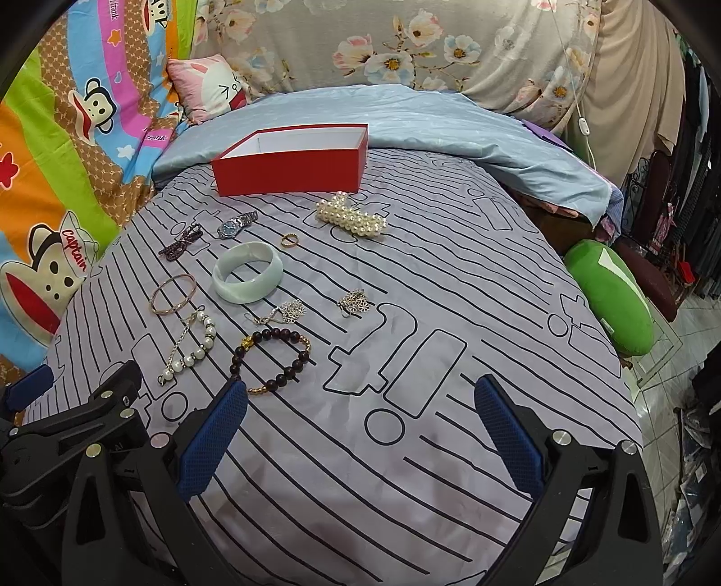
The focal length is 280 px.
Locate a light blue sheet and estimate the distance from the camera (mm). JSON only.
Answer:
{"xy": [405, 121], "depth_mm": 613}

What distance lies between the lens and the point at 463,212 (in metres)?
0.342

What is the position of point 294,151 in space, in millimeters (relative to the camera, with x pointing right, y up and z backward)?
(-93, 207, -334)

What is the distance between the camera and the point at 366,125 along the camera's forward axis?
1.472 feet

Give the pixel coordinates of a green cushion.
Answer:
(608, 298)

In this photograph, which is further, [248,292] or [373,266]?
[373,266]

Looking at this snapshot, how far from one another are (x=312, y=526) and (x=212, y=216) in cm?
38.7

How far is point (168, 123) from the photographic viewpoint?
23.59 inches

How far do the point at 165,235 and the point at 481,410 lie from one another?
0.425 metres

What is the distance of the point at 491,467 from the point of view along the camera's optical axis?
0.143 m

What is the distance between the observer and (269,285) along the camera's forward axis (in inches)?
9.66

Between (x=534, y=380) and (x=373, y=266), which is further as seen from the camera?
(x=373, y=266)

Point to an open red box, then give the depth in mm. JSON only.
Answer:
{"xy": [292, 164], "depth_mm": 348}

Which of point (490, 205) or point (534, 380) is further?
point (490, 205)

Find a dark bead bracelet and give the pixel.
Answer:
(270, 359)

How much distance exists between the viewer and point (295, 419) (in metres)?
0.172

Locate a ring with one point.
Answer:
(289, 239)

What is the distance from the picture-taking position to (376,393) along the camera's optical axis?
18.4cm

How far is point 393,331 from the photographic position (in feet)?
0.721

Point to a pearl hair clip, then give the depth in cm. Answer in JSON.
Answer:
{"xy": [351, 219], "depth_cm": 30.0}

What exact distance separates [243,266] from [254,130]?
52.0 cm

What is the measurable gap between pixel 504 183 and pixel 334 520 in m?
0.663

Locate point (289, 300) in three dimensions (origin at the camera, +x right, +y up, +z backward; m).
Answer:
(-0.065, 0.002, -0.245)
